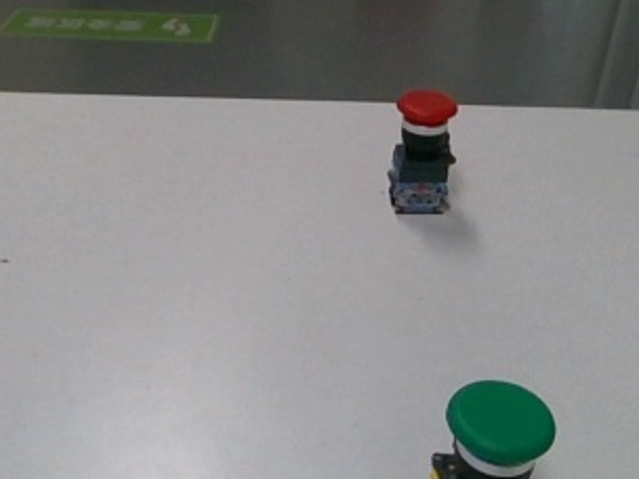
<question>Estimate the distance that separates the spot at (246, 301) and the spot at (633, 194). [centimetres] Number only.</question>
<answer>29.1</answer>
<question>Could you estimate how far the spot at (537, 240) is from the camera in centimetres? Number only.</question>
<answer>53.9</answer>
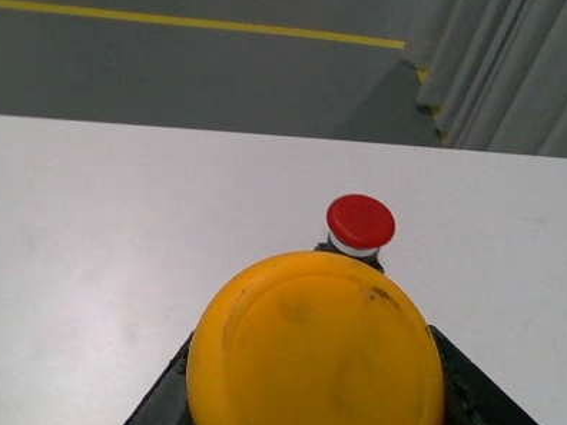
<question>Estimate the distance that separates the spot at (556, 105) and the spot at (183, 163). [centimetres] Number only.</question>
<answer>102.4</answer>
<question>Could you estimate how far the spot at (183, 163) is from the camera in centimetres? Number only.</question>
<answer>42.7</answer>
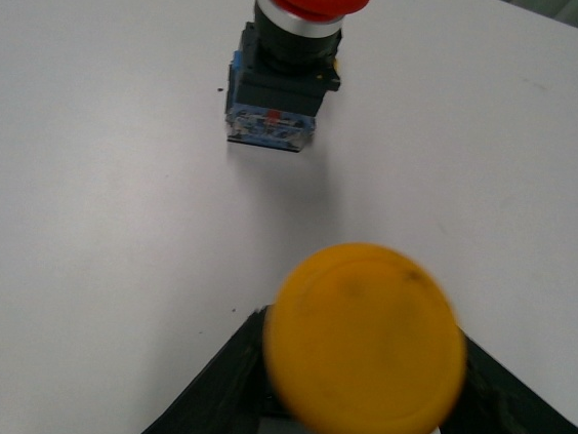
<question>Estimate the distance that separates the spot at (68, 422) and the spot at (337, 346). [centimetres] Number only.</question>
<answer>9.3</answer>
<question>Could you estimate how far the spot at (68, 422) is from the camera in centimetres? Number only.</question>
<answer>11.6</answer>
